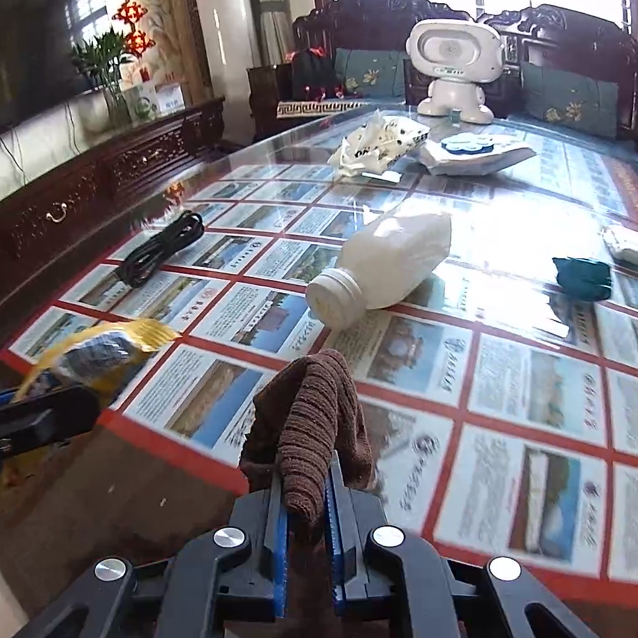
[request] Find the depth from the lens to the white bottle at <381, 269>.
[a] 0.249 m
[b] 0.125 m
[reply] a
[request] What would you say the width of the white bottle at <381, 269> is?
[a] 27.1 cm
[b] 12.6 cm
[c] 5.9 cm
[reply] c
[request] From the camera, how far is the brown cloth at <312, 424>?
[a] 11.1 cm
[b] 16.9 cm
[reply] a
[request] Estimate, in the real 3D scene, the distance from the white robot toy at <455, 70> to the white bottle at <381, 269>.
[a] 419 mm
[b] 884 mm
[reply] b
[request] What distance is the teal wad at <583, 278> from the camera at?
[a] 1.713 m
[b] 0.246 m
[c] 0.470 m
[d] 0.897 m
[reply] b
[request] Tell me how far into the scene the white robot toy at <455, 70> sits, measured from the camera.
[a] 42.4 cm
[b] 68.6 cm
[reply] b
